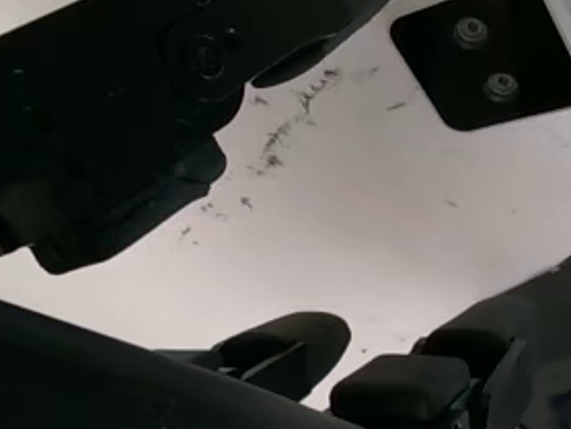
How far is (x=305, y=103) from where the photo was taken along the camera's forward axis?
25.9 centimetres

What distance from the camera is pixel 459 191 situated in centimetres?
26.7

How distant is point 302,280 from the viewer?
34.0cm

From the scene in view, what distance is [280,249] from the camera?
32.8 cm

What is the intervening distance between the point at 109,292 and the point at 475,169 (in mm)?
218

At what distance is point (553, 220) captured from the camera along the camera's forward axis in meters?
0.261

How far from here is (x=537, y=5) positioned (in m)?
0.181

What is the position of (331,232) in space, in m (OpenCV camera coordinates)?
(0.018, 0.007, 0.307)

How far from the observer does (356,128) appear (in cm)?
25.9

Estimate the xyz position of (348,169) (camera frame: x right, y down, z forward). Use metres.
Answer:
(0.022, -0.015, 0.276)

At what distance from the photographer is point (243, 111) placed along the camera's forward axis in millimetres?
273

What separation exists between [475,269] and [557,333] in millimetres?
48

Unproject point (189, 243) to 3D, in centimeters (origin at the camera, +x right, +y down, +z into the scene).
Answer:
(-4.1, 1.3, 34.8)

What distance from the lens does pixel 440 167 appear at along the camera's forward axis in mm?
260
